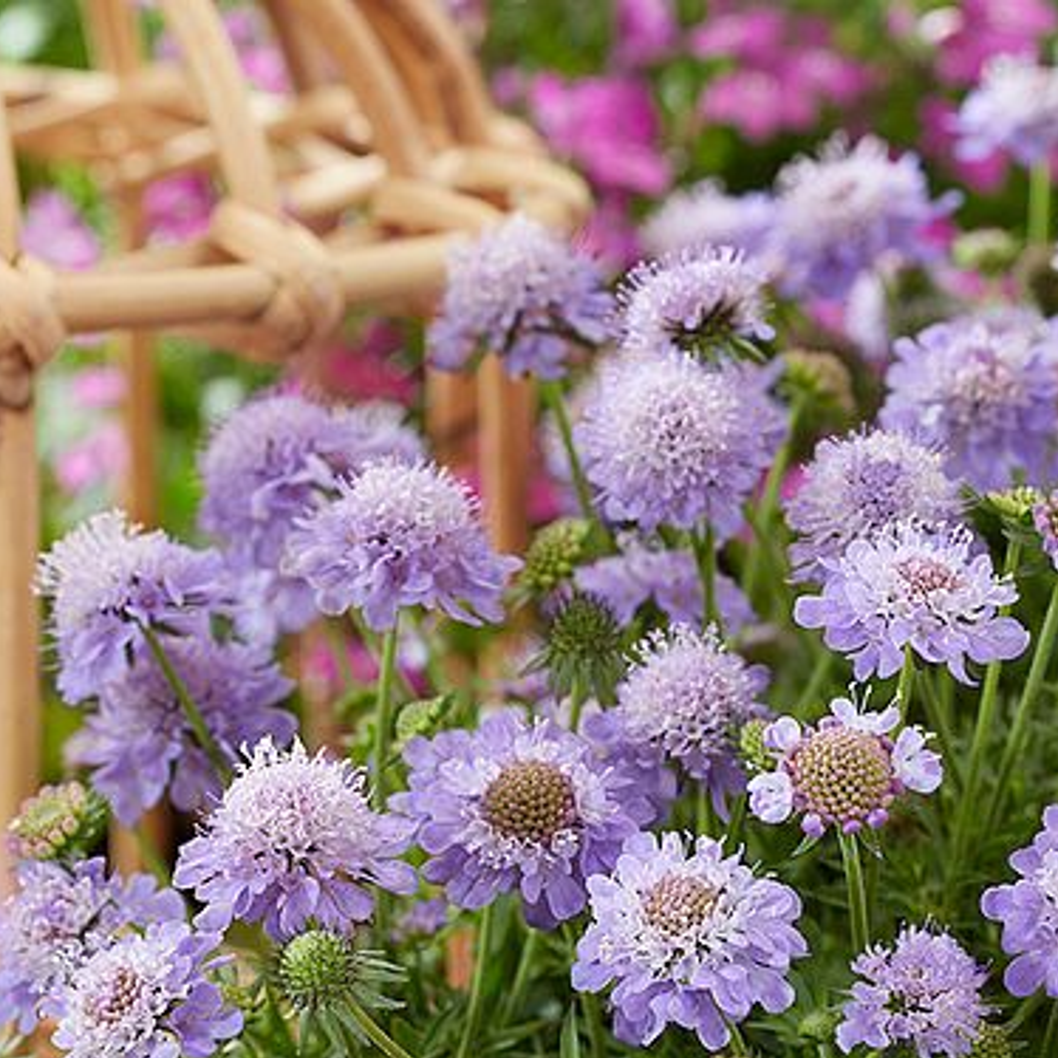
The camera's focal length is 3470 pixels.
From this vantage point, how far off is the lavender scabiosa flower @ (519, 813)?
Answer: Roughly 64.6 cm.
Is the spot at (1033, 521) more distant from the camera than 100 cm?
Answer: no
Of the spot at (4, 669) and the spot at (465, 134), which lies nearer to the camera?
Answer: The spot at (4, 669), I think.
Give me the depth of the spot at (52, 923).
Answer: Its depth is about 68.8 cm.
